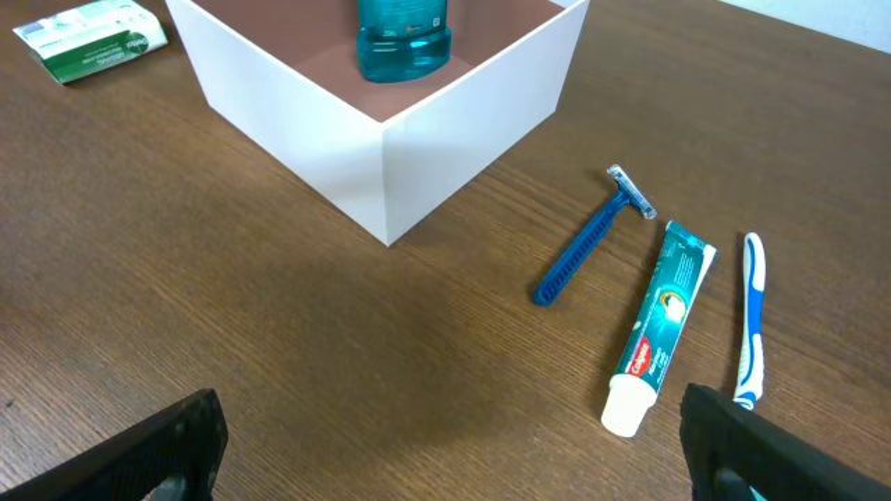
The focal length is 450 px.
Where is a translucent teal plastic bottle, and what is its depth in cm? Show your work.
Pixel: (404, 43)
Opposite edges: (358, 41), (450, 41)
Size in the image = 450 - 358 = 92 px
Actual size ≈ 7.3 cm
Depth = focal length · actual size / size in the image = 450 · 7.3 / 92 = 35.7 cm
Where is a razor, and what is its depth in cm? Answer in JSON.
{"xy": [629, 196], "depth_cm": 30.5}
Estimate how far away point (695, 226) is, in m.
0.30
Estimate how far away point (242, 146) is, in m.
0.32
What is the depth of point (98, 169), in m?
0.30
